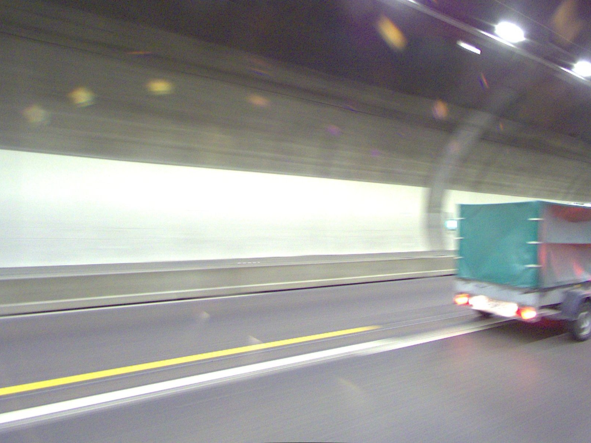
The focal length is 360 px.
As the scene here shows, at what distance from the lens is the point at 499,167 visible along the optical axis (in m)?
19.1

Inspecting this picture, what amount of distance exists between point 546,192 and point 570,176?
74.8 inches

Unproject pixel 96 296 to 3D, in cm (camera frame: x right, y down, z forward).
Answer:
(-325, 117, 605)

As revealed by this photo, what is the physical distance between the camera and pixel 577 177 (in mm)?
23639

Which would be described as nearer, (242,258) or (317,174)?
(242,258)

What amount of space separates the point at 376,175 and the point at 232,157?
648cm

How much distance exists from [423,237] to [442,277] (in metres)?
0.52

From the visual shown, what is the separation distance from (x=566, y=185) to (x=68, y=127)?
27.7 m

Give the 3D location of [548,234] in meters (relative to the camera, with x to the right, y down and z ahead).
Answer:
(3.29, 0.16, 4.62)

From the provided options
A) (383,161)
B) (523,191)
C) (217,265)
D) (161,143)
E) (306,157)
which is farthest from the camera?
(523,191)

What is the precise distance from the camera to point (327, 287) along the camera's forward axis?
825 centimetres

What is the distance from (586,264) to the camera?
214 inches

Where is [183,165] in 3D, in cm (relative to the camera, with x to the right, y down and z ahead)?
(-357, -172, 1182)

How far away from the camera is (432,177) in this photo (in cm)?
1740

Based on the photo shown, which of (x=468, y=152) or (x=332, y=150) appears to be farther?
(x=468, y=152)

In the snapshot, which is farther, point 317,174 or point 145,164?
point 317,174

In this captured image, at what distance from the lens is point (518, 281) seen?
4.21 metres

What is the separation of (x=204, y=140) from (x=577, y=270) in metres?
10.2

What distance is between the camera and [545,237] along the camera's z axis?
458 cm

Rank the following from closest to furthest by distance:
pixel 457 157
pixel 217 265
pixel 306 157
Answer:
1. pixel 217 265
2. pixel 306 157
3. pixel 457 157

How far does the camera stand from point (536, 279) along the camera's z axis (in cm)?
444

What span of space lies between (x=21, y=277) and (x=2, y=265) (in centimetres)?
74

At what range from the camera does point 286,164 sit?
1347 cm
